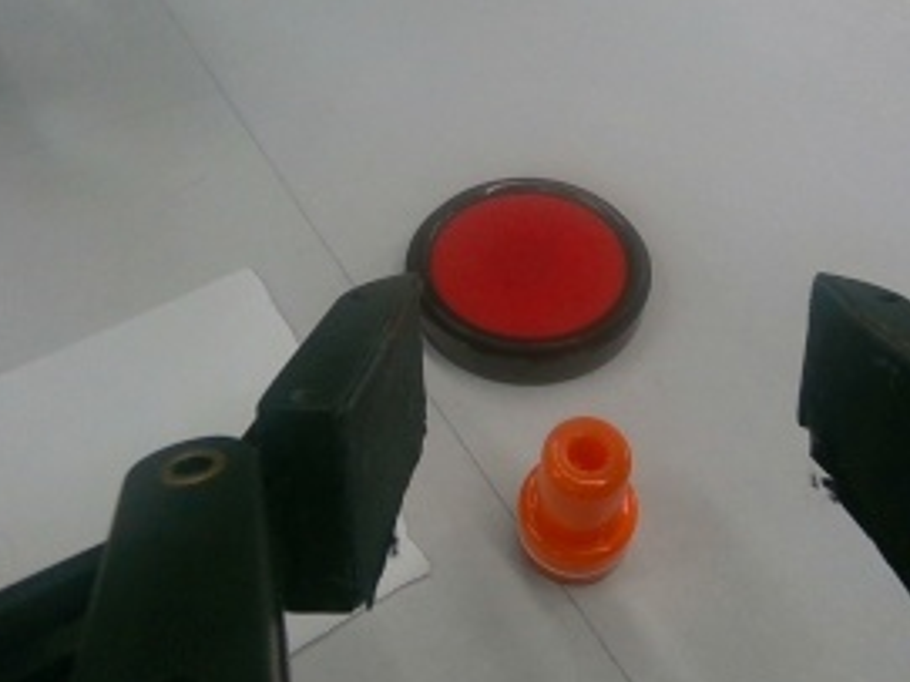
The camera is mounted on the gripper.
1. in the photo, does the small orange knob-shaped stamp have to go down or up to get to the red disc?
Up
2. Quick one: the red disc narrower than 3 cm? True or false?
False
